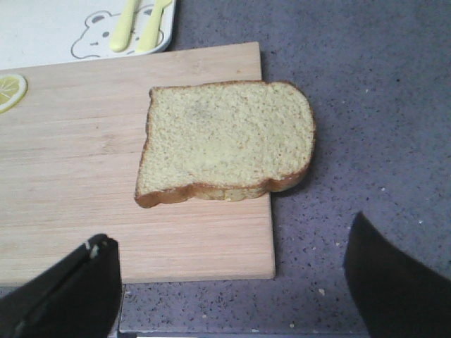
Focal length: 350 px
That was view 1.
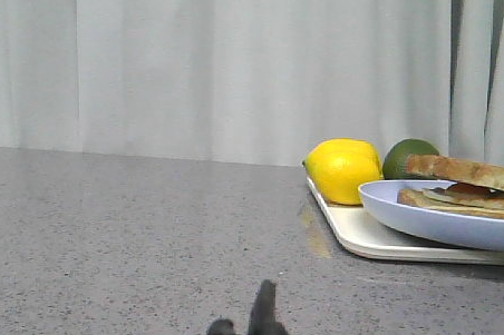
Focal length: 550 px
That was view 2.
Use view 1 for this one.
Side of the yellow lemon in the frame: left.
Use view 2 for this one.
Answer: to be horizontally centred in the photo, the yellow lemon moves left.
